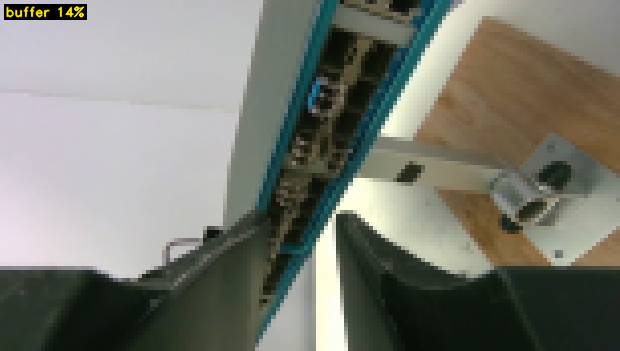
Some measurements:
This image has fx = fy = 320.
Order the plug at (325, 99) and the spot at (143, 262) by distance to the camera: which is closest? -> plug at (325, 99)
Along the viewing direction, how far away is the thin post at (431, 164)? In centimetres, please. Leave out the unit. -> 27.9
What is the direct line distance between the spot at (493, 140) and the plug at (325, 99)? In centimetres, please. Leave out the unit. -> 34.2
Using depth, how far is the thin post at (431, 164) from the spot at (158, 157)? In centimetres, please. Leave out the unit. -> 71.9
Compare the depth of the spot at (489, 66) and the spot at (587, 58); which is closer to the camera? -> spot at (587, 58)
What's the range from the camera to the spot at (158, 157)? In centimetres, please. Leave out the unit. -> 80.5
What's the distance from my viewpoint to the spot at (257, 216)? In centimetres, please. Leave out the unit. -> 12.9
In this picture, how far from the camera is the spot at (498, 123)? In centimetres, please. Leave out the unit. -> 37.5
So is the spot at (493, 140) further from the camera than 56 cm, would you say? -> no
